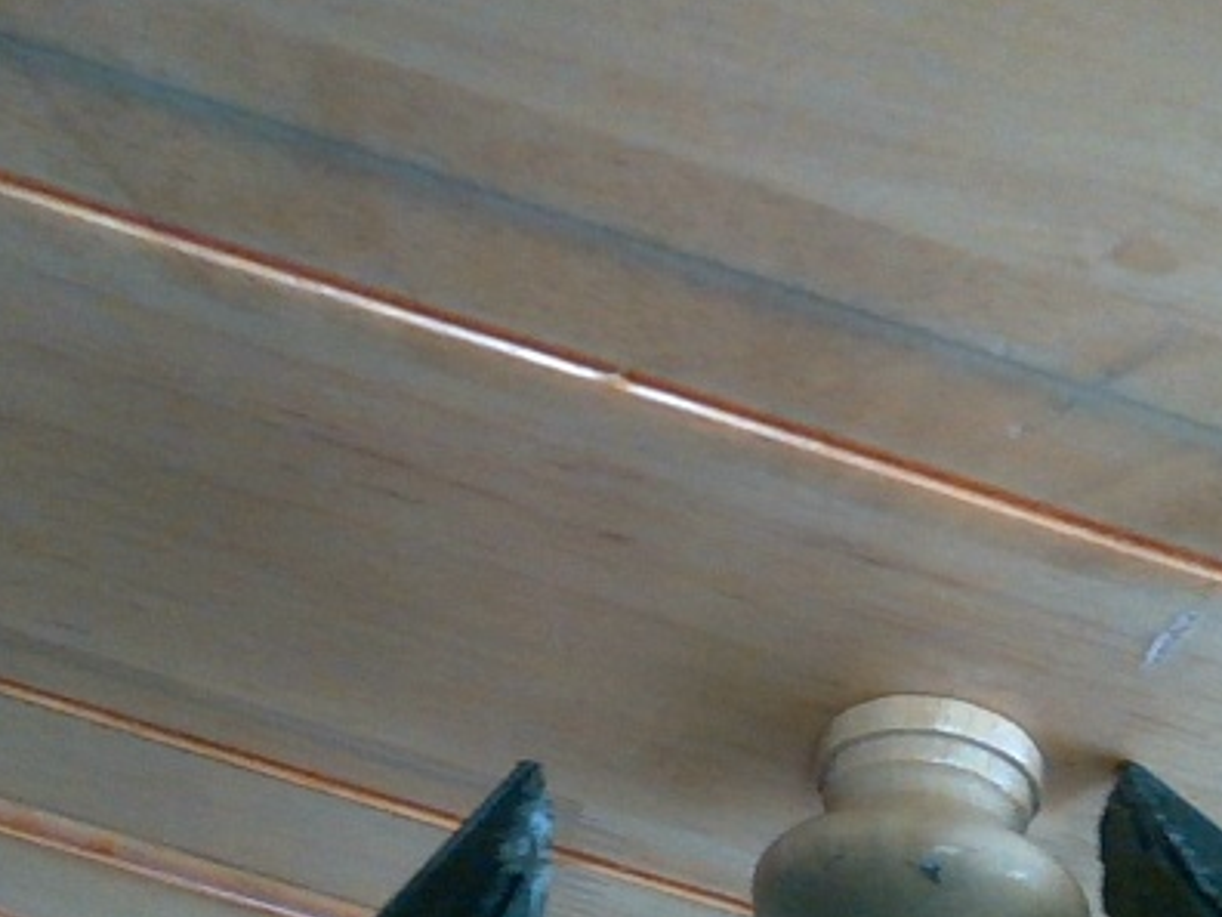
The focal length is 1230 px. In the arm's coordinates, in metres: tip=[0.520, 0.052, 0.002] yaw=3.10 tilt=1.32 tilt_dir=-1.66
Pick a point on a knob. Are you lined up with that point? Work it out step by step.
Knob: pixel (924, 887)
Where the gripper would land if lowered vertically: (805, 791)
Gap right in the picture ≈ 0.006 m
Gap up in the picture ≈ -0.014 m
Picture right, in the arm's axes = (cos(yaw), sin(yaw)) = (cos(3.10), sin(3.10)) = (-0.999, 0.042)
Picture up, in the arm's axes = (-sin(yaw), cos(yaw)) = (-0.042, -0.999)
Move = gap right * picture right + gap up * picture up = 0.006 * (-0.999, 0.042) + (-0.014) * (-0.042, -0.999) = (-0.005, 0.014) m
New position = tip + move = (0.520, 0.052) + (-0.005, 0.014) = (0.515, 0.066) m
Length of the move = sqrt((-0.005)^2 + 0.014^2) = 0.015 m
Lined up (within 0.02 m)? 0.015 < 0.02, so yes
